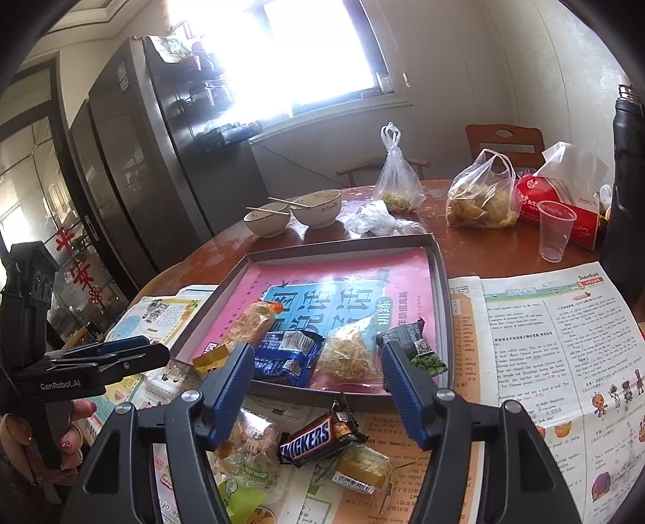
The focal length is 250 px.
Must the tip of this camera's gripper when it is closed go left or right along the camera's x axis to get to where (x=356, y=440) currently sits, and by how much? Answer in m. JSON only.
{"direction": "right", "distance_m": 0.023}

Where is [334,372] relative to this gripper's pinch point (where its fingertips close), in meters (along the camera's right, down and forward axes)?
(0.011, 0.036, 0.061)

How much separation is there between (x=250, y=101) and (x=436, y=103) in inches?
40.22

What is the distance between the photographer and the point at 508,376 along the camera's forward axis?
0.527 feet

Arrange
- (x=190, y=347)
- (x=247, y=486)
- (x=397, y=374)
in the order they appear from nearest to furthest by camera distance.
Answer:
1. (x=397, y=374)
2. (x=247, y=486)
3. (x=190, y=347)

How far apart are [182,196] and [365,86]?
1.08 m

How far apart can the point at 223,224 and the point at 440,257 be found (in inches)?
40.17

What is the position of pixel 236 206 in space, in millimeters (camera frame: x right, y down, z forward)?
(-418, -376, 1156)

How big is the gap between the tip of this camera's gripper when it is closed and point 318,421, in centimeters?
7.1

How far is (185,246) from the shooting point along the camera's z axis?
0.98 metres

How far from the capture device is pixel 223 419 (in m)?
0.07

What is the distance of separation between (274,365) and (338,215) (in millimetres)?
422

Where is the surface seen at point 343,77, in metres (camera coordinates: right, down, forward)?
(0.128, -1.110, 1.005)

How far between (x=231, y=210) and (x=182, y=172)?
338 mm

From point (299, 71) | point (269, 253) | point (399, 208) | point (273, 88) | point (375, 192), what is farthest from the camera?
point (273, 88)

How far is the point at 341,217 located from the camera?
55.0 centimetres

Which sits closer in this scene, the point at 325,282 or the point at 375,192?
the point at 325,282

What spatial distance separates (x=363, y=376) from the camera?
7.13 inches

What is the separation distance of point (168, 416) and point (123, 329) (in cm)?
51.9

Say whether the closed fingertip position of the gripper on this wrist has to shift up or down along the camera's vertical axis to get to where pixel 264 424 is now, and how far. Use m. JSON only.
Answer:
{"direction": "down", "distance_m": 0.076}

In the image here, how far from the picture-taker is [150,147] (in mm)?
702

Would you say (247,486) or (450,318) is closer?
(247,486)

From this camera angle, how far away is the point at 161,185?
0.81m

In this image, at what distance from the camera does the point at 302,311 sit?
30.1 cm

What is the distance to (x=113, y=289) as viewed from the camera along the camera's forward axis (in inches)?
55.45

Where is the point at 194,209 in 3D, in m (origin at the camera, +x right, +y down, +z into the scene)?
(-0.519, -0.298, 0.899)
